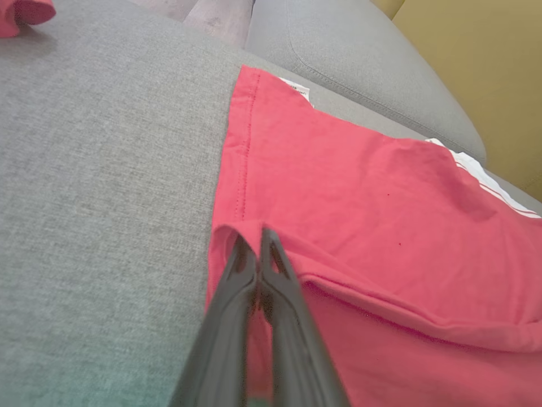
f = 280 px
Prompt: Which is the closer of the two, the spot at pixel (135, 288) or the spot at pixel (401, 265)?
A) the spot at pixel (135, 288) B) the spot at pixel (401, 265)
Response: A

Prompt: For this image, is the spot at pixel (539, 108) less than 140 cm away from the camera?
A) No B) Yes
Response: B

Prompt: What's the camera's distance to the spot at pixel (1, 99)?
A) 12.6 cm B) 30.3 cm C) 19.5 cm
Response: A

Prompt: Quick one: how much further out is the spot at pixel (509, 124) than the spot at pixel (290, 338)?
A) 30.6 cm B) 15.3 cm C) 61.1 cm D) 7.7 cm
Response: C

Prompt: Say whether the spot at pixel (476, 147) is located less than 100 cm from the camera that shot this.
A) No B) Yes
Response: B

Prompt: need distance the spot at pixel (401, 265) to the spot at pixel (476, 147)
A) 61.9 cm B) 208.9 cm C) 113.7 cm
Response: A

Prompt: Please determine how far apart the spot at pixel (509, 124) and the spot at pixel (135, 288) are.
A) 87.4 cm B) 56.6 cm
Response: A

